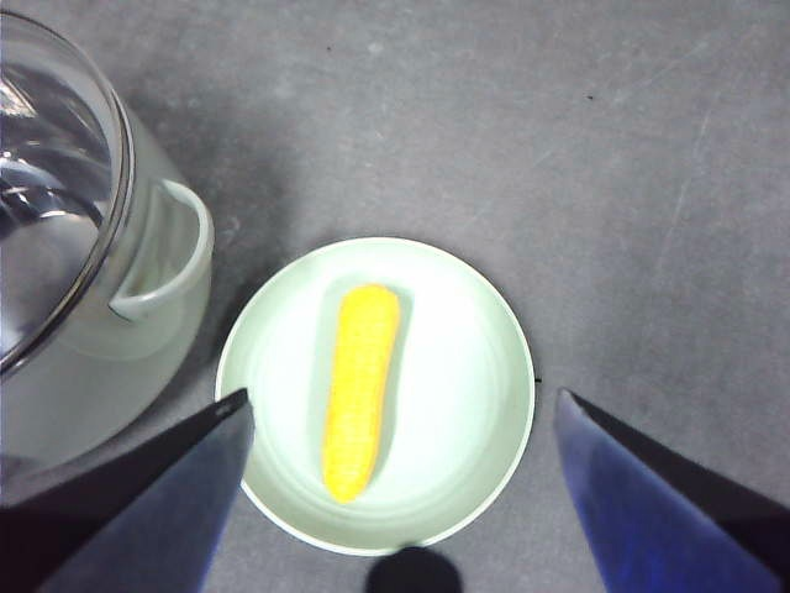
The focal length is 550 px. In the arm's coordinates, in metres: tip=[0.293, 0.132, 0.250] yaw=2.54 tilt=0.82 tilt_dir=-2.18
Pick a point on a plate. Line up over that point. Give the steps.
Plate: pixel (480, 371)
Going straight down, the gripper lands at: (393, 501)
Gap right in the image: about 0.057 m
Gap up in the image: about 0.083 m
Image right, in the arm's axes = (cos(yaw), sin(yaw)) = (cos(2.54), sin(2.54)) = (-0.824, 0.566)
Image up, in the arm's axes = (-sin(yaw), cos(yaw)) = (-0.566, -0.824)
Move = gap right * image right + gap up * image up = 0.057 * (-0.824, 0.566) + 0.083 * (-0.566, -0.824) = (-0.094, -0.036) m
New position = tip + move = (0.293, 0.132) + (-0.094, -0.036) = (0.199, 0.096) m
Distance to move = sqrt((-0.094)^2 + (-0.036)^2) = 0.101 m
Lined up to begin with (within 0.02 m)? 0.101 >= 0.02, so no
